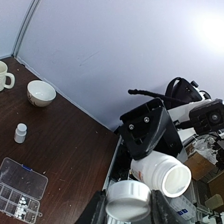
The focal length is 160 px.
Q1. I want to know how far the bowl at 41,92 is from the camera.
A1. approximately 0.587 m

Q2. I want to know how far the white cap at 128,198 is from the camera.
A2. approximately 0.077 m

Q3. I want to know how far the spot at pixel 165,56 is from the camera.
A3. approximately 0.596 m

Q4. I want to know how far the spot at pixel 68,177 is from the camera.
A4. approximately 0.439 m

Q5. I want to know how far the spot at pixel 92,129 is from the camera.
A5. approximately 0.661 m

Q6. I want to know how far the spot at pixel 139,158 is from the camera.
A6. approximately 0.131 m

